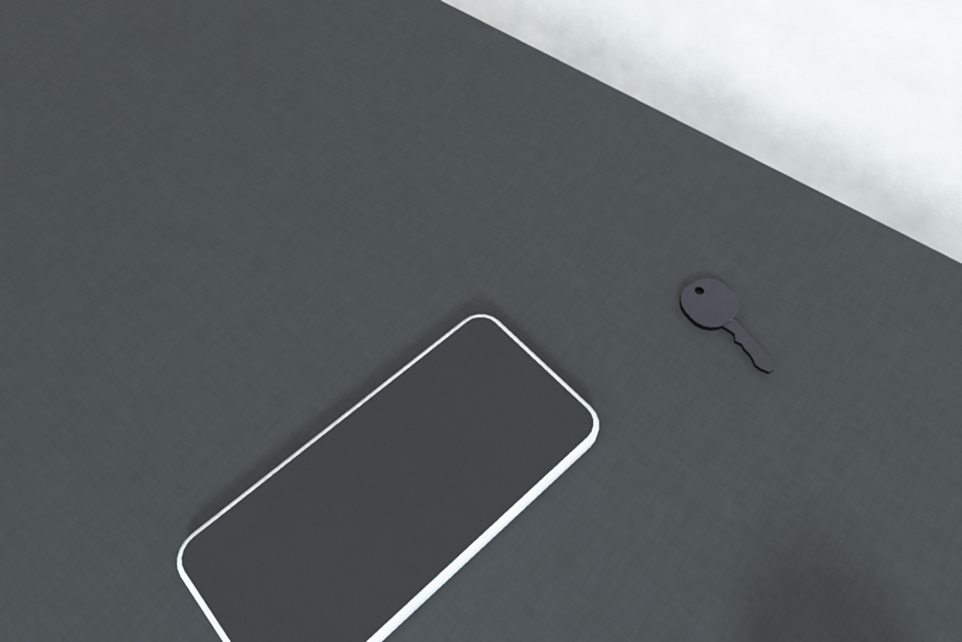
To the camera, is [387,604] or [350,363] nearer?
[387,604]

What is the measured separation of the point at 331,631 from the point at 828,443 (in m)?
0.191

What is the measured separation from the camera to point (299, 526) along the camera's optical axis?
247 mm

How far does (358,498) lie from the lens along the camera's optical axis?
252 mm

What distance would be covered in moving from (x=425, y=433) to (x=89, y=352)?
0.149 meters

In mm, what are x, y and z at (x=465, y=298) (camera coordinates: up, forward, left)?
(10, 302, 7)

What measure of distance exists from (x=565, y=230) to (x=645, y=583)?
0.153 metres

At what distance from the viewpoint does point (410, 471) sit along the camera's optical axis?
0.256 m

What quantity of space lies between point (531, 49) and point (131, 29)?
22.7 centimetres

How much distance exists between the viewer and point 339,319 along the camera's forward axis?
0.981 feet

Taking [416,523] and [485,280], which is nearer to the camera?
[416,523]

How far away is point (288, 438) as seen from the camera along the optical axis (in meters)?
0.273

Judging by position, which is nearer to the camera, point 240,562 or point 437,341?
point 240,562

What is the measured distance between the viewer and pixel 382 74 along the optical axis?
37.5 centimetres

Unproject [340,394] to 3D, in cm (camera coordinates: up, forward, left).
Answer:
(-2.9, 28.1, 5.6)

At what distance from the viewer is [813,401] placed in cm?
27.4

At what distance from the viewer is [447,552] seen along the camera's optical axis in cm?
24.1
